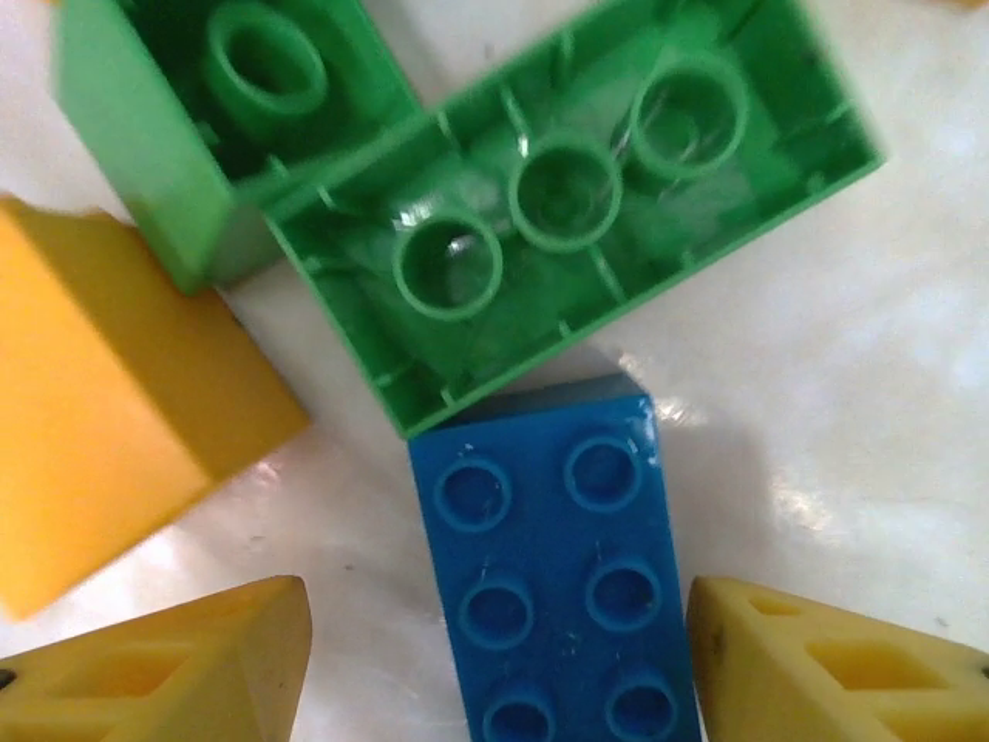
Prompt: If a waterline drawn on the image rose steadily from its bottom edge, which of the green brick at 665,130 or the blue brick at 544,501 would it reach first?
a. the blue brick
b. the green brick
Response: a. the blue brick

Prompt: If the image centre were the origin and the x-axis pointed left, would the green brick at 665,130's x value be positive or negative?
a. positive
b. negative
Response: b. negative

